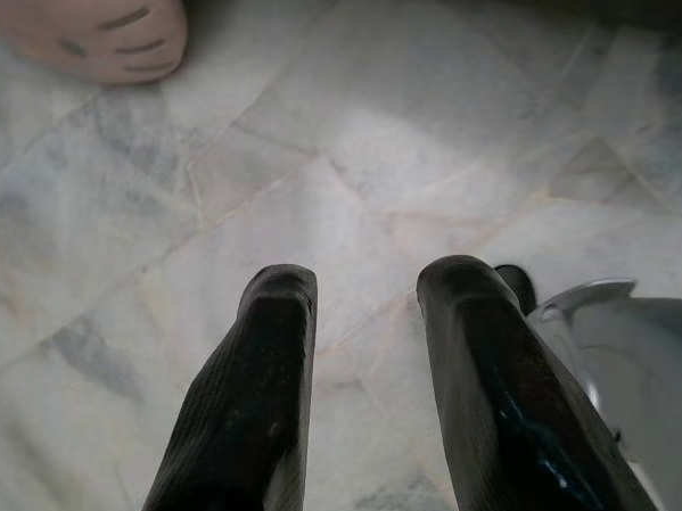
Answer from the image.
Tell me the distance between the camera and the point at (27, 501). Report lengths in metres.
0.823
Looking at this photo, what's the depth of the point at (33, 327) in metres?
0.803
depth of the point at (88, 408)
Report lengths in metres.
0.772
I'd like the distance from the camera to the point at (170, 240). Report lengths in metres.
0.728
